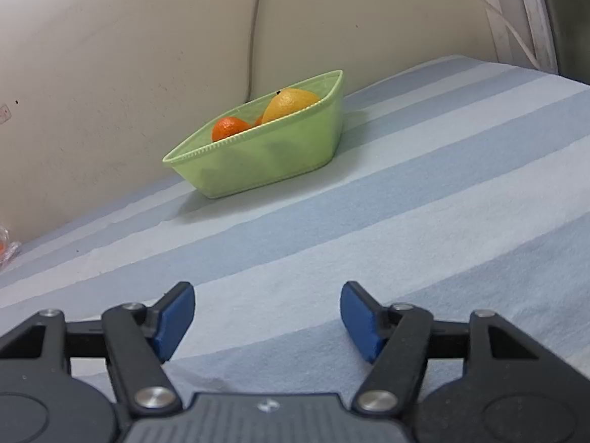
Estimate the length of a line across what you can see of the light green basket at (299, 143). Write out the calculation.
Physical span ≈ 15.1 cm
Edge pixels: (180, 174), (341, 112)
Span in pixels = √((341 - 180)² + (174 - 112)²) = 173 px
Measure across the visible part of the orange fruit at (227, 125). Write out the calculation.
Physical span ≈ 2.9 cm
Edge pixels: (211, 132), (243, 120)
Span in pixels = √((243 - 211)² + (132 - 120)²) = 34 px
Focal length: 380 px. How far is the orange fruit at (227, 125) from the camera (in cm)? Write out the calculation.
Distance from the camera = focal length × physical span / span in pixels = 380 × 2.9 / 34 = 32.4 cm
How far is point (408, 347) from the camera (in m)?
0.073
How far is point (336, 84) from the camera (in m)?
0.305
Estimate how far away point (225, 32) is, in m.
0.450
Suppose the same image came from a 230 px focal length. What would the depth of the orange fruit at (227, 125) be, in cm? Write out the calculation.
Distance from the camera = focal length × physical span / span in pixels = 230 × 2.9 / 34 = 19.6 cm
